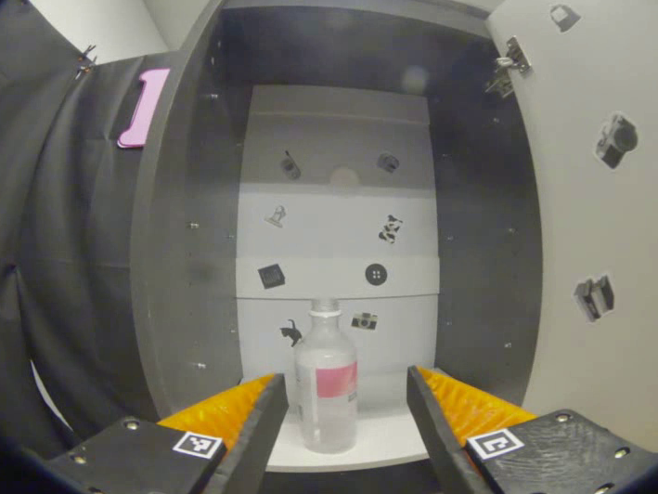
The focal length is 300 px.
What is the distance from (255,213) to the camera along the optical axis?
1.737 feet

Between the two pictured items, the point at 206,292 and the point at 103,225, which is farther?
the point at 103,225

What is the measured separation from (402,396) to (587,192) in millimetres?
420

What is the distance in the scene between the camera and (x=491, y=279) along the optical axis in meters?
0.370

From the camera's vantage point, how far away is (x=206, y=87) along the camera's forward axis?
10.81 inches

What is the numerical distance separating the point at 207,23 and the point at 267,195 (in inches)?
14.11

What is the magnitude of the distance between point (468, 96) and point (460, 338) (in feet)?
1.520

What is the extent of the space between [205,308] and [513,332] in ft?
1.248

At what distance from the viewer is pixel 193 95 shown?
0.245 meters

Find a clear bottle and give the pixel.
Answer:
(326,378)

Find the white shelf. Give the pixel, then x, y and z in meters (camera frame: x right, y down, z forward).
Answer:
(385, 444), at (0.064, 0.278, 0.285)

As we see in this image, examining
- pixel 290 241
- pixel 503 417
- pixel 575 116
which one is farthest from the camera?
pixel 290 241

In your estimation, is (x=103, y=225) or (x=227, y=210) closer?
(x=227, y=210)

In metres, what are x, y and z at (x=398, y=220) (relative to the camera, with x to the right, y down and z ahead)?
(0.139, -0.059, 0.578)

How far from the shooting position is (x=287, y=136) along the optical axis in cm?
54.0

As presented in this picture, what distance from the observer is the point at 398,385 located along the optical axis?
46.3cm

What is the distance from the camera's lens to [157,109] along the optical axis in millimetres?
202

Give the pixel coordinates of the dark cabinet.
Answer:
(190, 258)

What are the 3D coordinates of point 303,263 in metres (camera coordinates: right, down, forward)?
(-0.049, 0.035, 0.554)

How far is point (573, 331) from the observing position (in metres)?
0.203
